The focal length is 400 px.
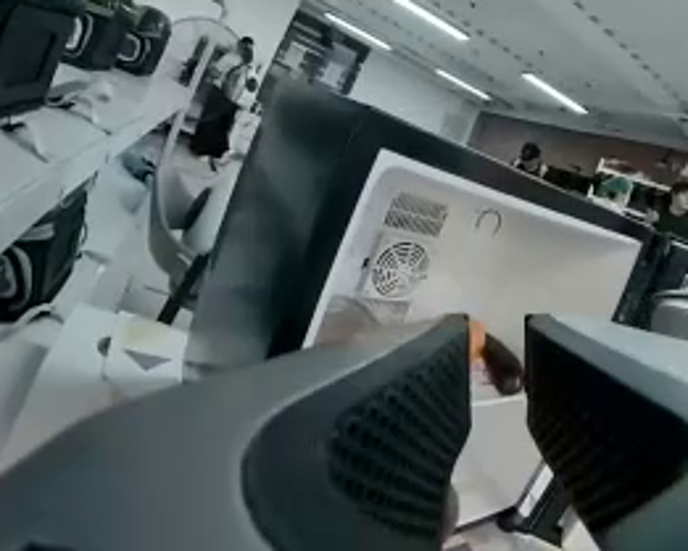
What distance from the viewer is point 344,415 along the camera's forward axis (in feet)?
0.261

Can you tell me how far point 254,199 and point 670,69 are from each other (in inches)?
159.53

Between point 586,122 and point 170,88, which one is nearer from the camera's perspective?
point 170,88

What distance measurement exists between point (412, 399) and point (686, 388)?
2.32 inches

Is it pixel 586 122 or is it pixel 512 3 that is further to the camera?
pixel 586 122

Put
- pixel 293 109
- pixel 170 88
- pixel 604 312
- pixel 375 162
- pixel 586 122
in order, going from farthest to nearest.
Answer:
pixel 586 122, pixel 170 88, pixel 604 312, pixel 293 109, pixel 375 162

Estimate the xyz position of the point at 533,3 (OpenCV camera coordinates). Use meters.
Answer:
(1.524, -2.271, 2.566)

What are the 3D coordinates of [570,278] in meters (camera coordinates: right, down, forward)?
(0.296, 0.020, 0.491)

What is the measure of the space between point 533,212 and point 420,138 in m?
0.136

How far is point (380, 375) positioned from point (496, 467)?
22.79 inches

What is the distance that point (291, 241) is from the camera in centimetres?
28.6

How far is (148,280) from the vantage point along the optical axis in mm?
1985

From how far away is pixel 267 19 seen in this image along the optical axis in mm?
3956

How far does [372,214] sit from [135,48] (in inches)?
51.70

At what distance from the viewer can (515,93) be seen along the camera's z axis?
4.057m

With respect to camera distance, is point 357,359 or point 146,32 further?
point 146,32

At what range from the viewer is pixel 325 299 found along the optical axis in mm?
281

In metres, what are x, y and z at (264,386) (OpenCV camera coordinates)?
(-0.016, 0.022, 0.088)

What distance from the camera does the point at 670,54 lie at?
221.9 cm

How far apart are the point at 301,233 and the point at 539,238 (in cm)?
40.9

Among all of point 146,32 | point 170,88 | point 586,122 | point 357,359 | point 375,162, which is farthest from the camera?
point 586,122

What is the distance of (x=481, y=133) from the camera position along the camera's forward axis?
15.600 feet

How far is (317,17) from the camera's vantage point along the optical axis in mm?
3984
